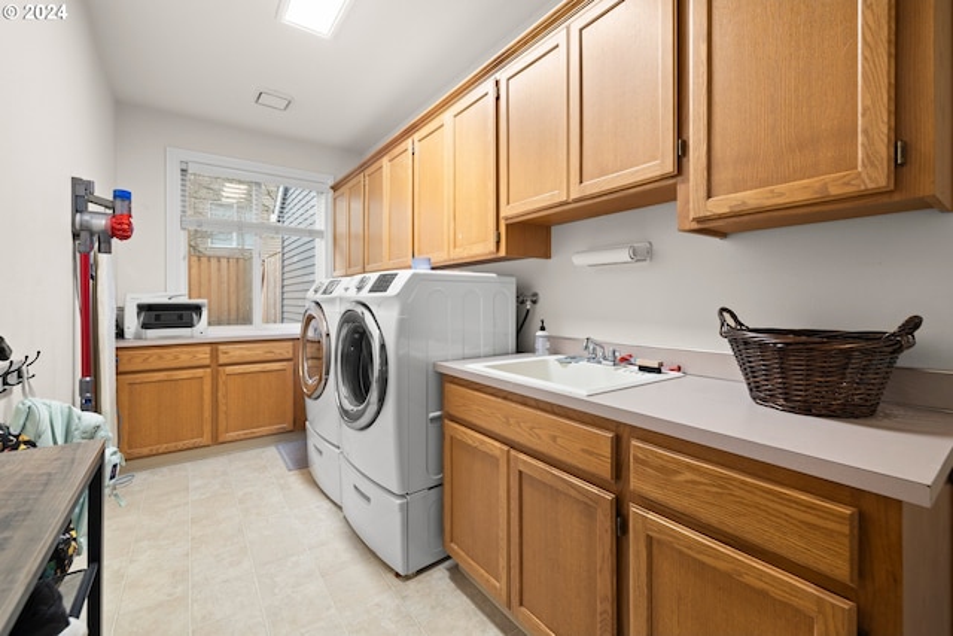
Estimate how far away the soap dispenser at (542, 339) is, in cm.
214.3
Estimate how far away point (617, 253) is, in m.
1.774
